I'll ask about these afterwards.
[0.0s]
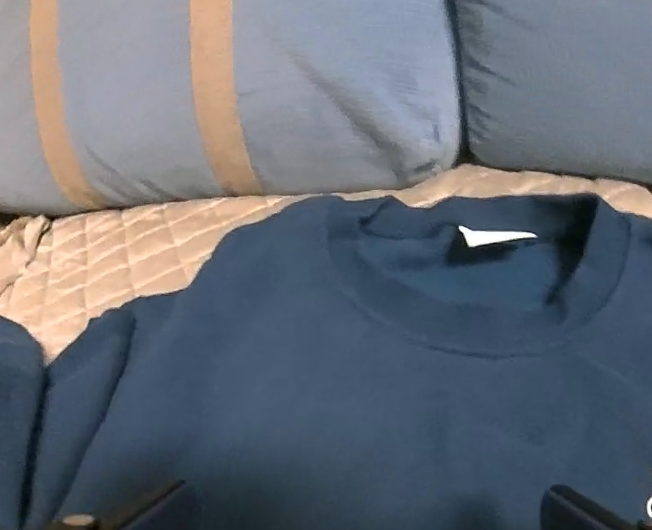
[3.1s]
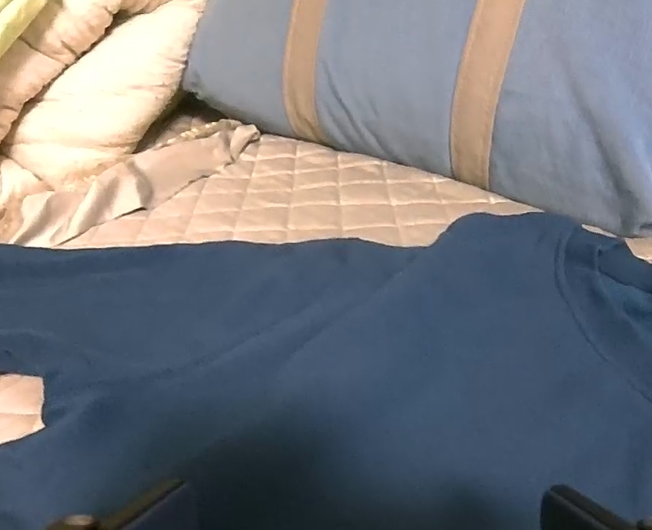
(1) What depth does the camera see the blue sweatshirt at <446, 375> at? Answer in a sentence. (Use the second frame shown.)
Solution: Seen from the camera, the blue sweatshirt at <446, 375> lies at a depth of 24.5 centimeters.
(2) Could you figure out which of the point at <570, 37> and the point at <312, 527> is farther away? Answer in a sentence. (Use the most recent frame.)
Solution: Between the point at <570, 37> and the point at <312, 527>, the greater distance from the camera belongs to the point at <570, 37>.
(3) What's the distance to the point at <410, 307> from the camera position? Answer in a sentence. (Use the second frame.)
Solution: Relative to the camera, the point at <410, 307> sits at a depth of 27.4 centimeters.
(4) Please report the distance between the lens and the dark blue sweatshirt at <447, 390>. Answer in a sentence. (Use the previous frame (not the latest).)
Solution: The depth of the dark blue sweatshirt at <447, 390> is 23.4 centimeters.
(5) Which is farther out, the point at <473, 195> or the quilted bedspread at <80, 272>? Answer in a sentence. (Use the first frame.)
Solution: Of the point at <473, 195> and the quilted bedspread at <80, 272>, the one with the larger depth is the quilted bedspread at <80, 272>.
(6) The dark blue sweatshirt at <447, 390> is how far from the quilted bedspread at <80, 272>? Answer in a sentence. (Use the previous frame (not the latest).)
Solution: As the crow flies, the quilted bedspread at <80, 272> to the dark blue sweatshirt at <447, 390> is 38.7 centimeters.
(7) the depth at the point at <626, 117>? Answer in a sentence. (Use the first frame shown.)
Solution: In camera coordinates, the point at <626, 117> has a depth of 32.7 centimeters.
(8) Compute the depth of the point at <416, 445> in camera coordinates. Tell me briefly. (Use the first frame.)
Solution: The point at <416, 445> sits 21.3 centimeters from the camera.
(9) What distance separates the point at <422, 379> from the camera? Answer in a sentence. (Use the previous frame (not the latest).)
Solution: Measured from the camera, the point at <422, 379> is 24.2 centimeters away.
